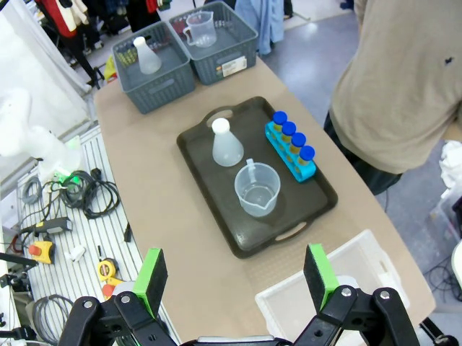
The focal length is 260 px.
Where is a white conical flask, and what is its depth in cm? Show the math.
Pixel: (226, 145)
Edge pixels: (213, 142), (240, 141)
Apparent size = √((240 - 213)² + (142 - 141)²) = 27 px
Actual size ≈ 6.9 cm
Depth = focal length · actual size / apparent size = 260 · 6.9 / 27 = 66.4 cm
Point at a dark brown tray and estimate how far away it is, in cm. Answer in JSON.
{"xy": [209, 169], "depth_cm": 69.8}
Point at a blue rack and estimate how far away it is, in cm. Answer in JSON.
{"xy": [291, 154], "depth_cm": 62.3}
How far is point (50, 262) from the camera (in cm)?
76.0
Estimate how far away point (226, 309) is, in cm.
55.5
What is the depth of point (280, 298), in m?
0.548
